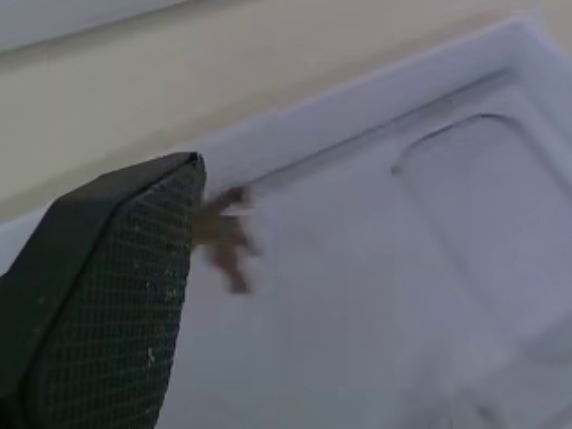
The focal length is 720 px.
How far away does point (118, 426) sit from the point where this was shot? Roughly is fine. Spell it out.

Eight centimetres.

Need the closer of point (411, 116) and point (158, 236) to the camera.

Point (158, 236).

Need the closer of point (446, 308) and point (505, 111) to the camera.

Point (446, 308).

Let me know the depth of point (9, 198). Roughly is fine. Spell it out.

Twenty centimetres.

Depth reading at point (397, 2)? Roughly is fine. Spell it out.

Twenty-three centimetres.

